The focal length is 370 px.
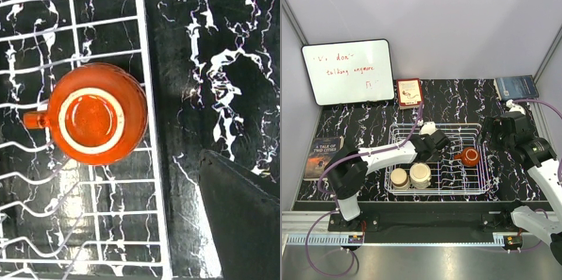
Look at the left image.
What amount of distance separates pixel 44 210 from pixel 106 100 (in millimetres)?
182

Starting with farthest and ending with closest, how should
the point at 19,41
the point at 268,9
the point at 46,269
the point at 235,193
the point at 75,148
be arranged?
the point at 46,269 > the point at 19,41 > the point at 268,9 > the point at 75,148 > the point at 235,193

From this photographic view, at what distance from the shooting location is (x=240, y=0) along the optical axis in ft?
1.102

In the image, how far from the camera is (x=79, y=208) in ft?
1.279

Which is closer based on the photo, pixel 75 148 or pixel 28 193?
pixel 75 148

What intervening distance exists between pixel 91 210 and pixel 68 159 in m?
0.058

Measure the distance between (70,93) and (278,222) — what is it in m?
0.208

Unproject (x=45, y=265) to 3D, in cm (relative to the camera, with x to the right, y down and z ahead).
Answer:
(-10.4, 13.7, 40.6)

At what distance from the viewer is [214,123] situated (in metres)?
0.356

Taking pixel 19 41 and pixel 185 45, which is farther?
pixel 19 41

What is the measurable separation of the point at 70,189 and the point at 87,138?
0.402 ft

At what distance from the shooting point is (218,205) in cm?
13.2

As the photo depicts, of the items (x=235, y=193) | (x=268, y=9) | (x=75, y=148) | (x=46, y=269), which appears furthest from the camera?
(x=46, y=269)

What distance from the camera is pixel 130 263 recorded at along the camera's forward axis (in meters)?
0.389

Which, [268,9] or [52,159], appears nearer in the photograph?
[268,9]

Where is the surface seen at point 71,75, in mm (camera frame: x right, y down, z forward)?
(-54, -51, 285)

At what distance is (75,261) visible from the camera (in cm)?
39.9

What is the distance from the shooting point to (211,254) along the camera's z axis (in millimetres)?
374

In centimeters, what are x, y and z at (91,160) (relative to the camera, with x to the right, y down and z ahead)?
(-3.9, 1.6, 29.0)

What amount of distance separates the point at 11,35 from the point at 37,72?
0.161 ft

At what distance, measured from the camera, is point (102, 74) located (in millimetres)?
278

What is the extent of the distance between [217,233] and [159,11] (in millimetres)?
263

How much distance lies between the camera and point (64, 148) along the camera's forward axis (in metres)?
0.288
